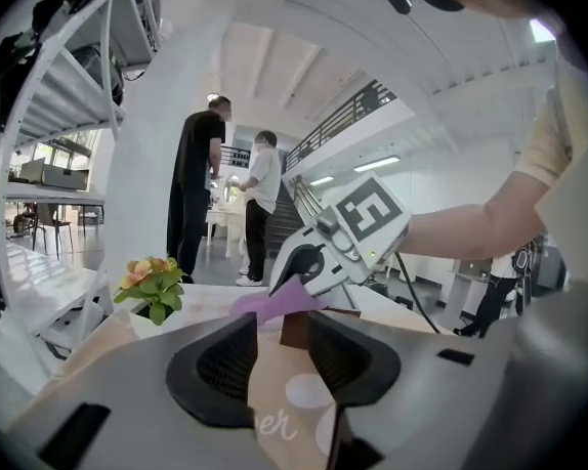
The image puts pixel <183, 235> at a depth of 103 cm.
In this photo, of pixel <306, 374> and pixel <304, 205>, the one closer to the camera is pixel <306, 374>.
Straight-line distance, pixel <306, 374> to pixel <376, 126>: 309 cm.
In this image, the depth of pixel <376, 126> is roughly 212 cm.
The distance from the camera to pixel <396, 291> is 204 cm.
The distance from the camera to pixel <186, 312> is 28 cm.
